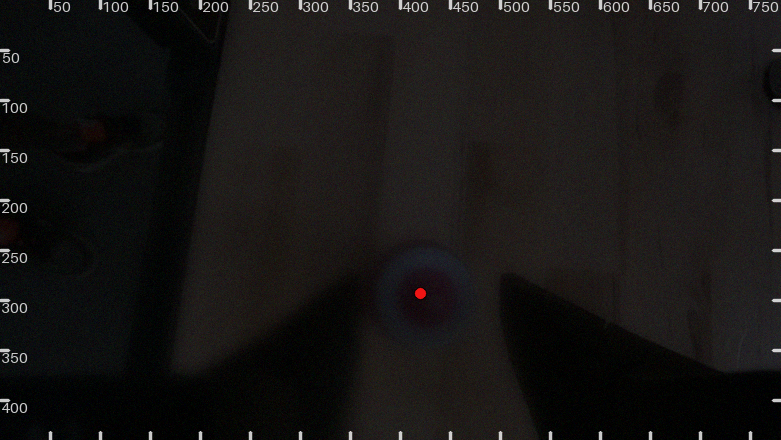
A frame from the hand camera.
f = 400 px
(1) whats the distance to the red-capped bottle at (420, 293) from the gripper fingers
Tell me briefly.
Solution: 0.8 cm in a straight line.
